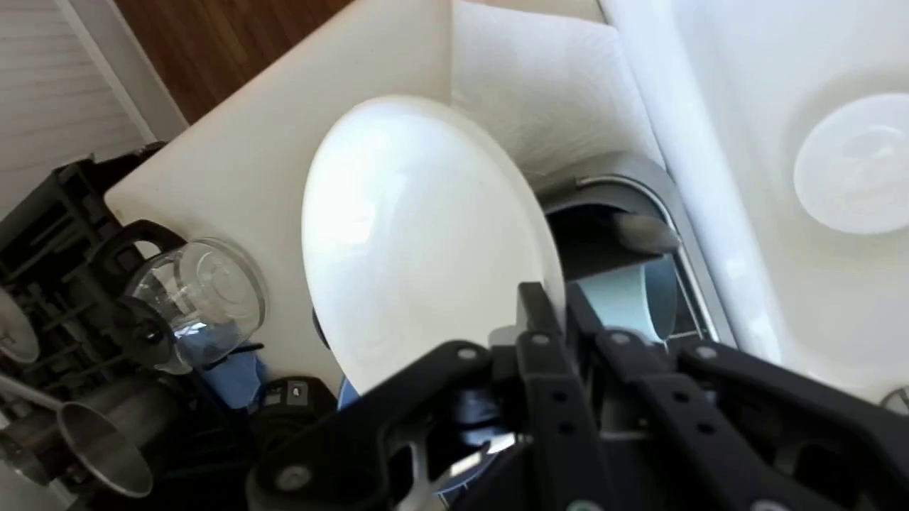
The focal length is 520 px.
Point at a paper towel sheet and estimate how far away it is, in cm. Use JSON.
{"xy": [544, 87], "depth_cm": 42.6}
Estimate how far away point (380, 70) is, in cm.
50.3
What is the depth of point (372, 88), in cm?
51.6
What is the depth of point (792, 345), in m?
0.46
